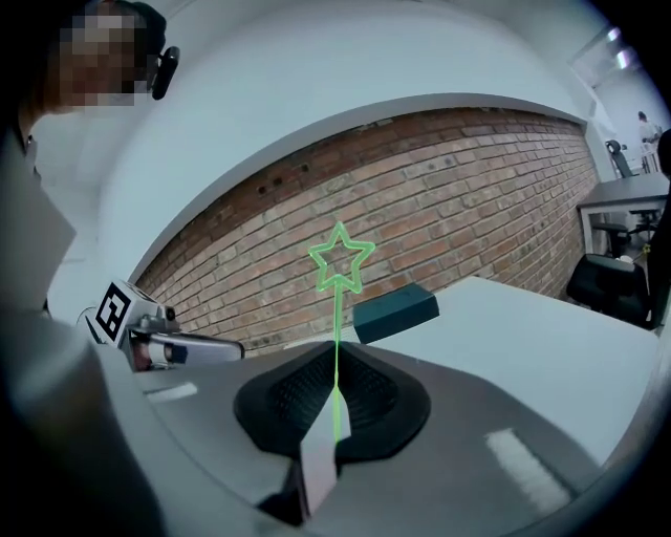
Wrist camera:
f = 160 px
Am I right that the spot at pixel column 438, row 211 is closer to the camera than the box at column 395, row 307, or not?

no

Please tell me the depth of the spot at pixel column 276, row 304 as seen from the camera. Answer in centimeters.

It's about 61.0 centimeters away.

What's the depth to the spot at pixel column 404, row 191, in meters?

Looks like 0.518 meters.

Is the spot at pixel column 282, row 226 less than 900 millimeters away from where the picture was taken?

yes

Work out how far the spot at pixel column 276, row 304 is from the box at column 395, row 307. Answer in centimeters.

approx 45.6 centimeters

